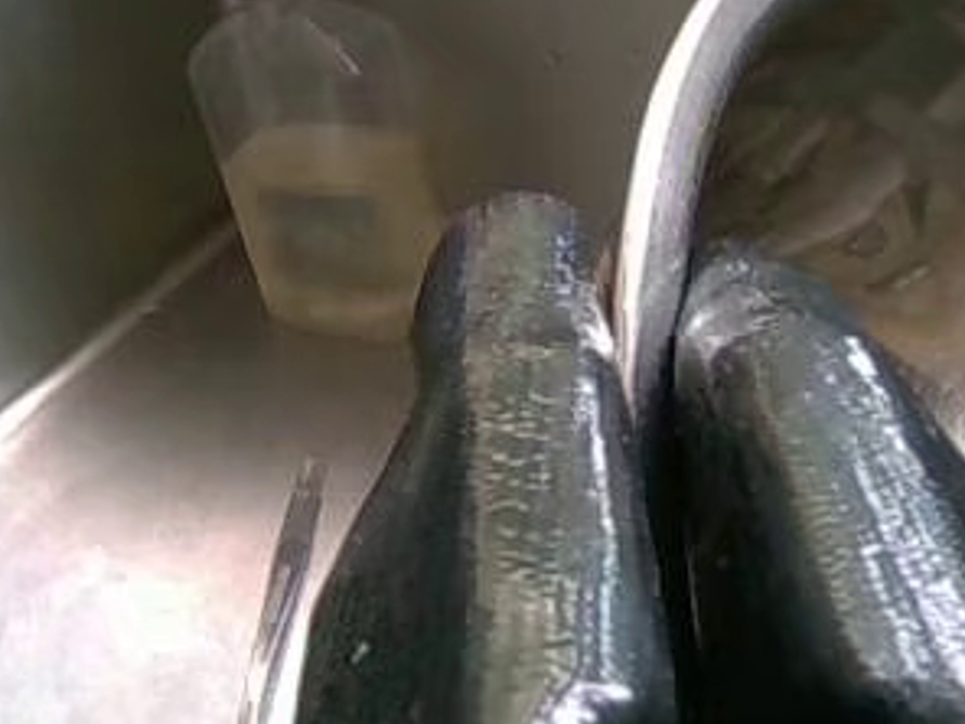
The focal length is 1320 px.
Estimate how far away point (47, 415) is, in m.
0.506
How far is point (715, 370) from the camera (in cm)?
7.8
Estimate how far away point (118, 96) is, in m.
0.515
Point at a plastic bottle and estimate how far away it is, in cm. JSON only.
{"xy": [304, 79], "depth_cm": 46.9}
